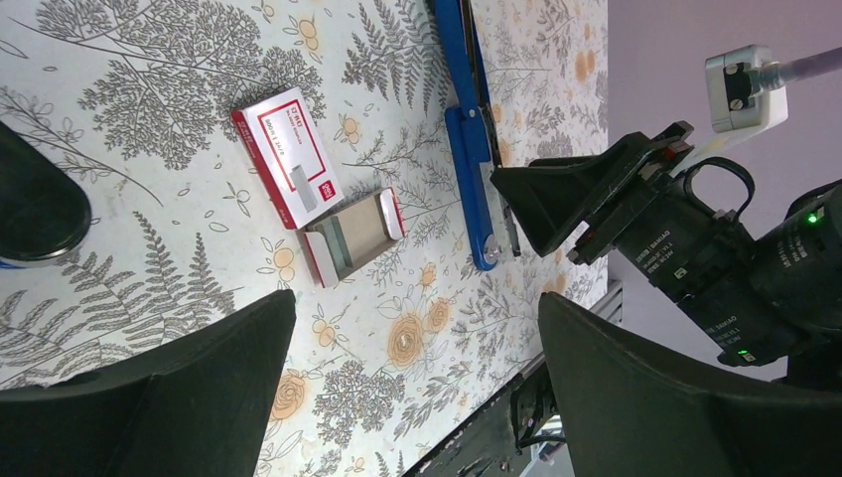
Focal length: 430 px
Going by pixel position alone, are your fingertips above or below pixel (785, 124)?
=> In the camera image, the fingertips are below pixel (785, 124).
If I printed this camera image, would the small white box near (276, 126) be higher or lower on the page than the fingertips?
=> In the camera image, the small white box near (276, 126) appears higher than the fingertips.
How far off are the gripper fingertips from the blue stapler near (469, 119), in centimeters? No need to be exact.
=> Approximately 23cm.
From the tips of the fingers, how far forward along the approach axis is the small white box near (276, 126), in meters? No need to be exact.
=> 0.11m ahead.
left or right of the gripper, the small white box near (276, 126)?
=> For the small white box near (276, 126), it's left.
